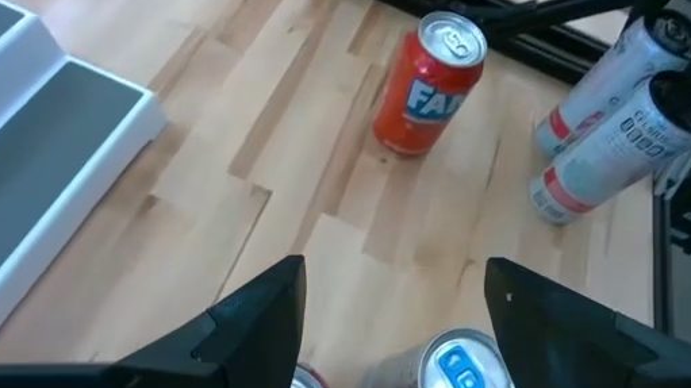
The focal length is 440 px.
With depth held fixed, what translation aligns the gripper with the red can near (436, 75)? Answer in a sentence.
=> It needs 4.7 cm to the right and 3.1 cm up.
Going 30 cm along the direction the fingers point: short of the red can near (436, 75) still? True or false?
=> false
